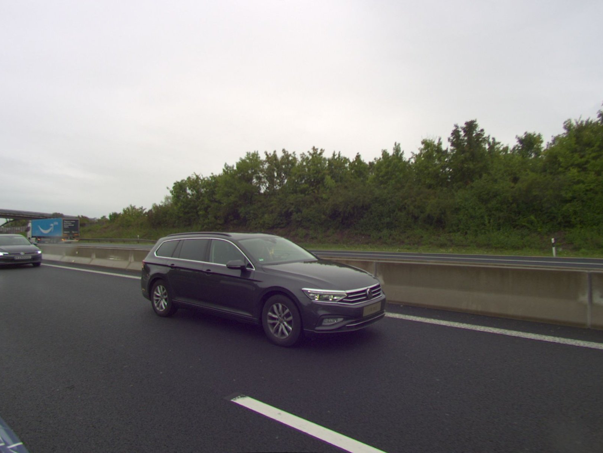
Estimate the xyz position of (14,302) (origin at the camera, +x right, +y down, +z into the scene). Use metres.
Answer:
(-6.18, 1.60, 7.79)

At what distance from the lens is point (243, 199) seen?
4557cm

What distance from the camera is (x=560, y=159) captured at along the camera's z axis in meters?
28.1

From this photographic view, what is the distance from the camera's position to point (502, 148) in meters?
39.8

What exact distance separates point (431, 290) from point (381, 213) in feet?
90.1

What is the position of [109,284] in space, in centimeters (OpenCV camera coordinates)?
(-559, 164, 1065)

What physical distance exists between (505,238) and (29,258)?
94.4 feet

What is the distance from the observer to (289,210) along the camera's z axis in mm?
39557

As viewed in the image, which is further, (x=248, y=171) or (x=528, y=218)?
(x=248, y=171)

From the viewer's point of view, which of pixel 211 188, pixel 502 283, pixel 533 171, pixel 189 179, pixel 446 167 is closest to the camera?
pixel 502 283

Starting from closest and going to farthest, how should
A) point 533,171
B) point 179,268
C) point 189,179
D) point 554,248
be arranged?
point 179,268 → point 554,248 → point 533,171 → point 189,179

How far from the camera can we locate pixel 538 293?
6194 mm

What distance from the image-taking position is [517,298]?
20.7 feet

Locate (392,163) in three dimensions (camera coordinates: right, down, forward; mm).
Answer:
(8553, -5840, 36106)

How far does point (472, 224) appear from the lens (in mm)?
29326

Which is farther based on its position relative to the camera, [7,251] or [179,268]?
[7,251]

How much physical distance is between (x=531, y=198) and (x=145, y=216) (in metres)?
62.2

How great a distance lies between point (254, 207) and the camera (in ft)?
144

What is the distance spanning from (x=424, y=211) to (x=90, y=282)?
88.2 feet

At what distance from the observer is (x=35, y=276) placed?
12.8m

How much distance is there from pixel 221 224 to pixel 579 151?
36.4 metres

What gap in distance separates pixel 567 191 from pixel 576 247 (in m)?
4.35

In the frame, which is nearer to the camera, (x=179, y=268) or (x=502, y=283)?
(x=179, y=268)
